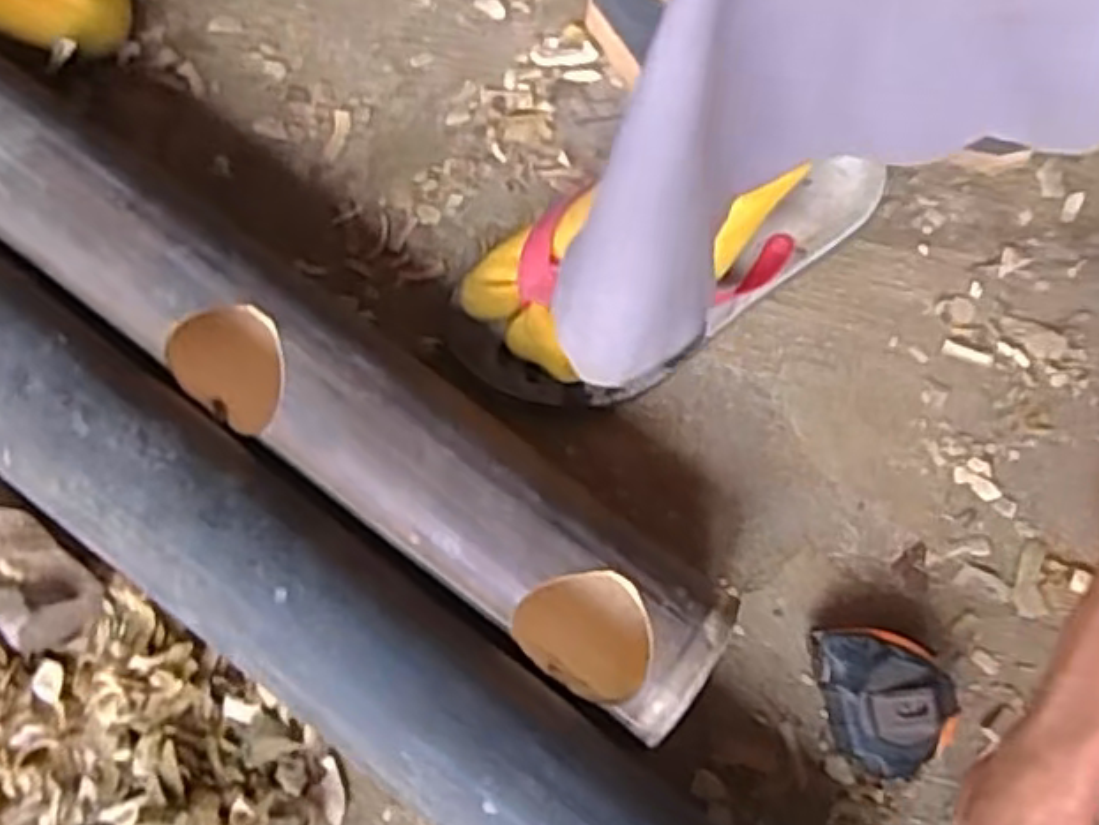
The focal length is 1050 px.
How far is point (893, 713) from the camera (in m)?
0.495
